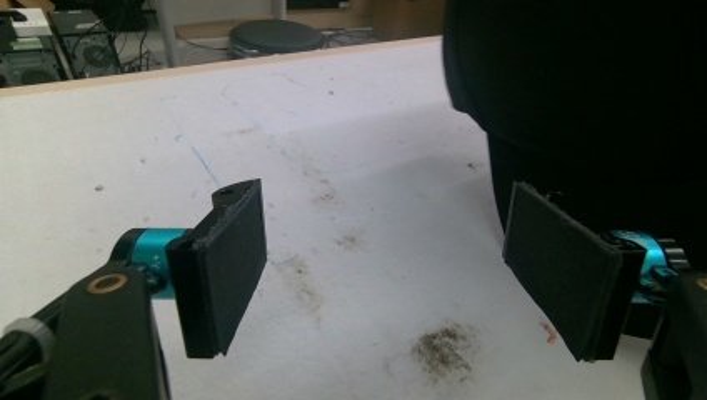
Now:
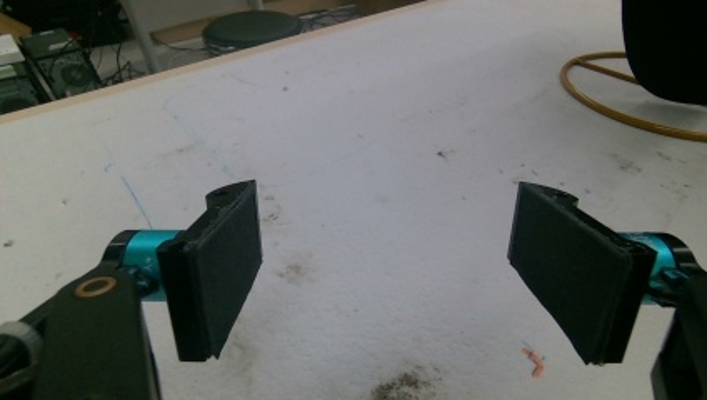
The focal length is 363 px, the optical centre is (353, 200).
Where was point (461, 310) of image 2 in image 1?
[490, 287]
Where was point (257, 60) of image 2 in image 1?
[304, 65]
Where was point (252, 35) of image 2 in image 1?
[277, 43]
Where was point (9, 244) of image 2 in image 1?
[99, 188]
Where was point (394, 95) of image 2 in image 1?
[428, 111]
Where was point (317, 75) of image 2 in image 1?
[359, 85]
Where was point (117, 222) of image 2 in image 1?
[192, 184]
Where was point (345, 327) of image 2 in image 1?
[396, 289]
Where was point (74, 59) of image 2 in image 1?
[98, 40]
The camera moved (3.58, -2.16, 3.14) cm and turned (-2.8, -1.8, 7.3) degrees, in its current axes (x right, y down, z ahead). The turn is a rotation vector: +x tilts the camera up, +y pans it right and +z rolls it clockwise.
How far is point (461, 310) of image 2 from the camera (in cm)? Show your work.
Same point in image 1: (490, 287)
Lens distortion: small
Without the rotation = (490, 287) rotated by (2.8, 1.8, -7.3) degrees = (511, 251)
Disparity in y = 251 − 310 = -59 px
Pixels from centre = 251 − 200 = 51 px
Depth = (focal length × move down − pixels from centre × move ahead) ÷ disparity = (363 × (-2.16) − 51 × 3.14) ÷ (-59) = (-784.08 − 160.14) ÷ (-59) = -944.22 ÷ (-59) = 16.0 cm
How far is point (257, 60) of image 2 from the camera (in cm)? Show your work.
Same point in image 1: (304, 65)
Lens distortion: small
Without the rotation = (304, 65) rotated by (2.8, 1.8, -7.3) degrees = (297, 52)
Disparity in x = 297 − 257 = 40 px
Pixels from centre = 297 − 353 = -56 px
Depth = (focal length × move right − pixels from centre × move ahead) ÷ disparity = (363 × 3.58 − (-56) × 3.14) ÷ 40 = (1299.54 − (-175.84)) ÷ 40 = 1475.38 ÷ 40 = 36.9 cm
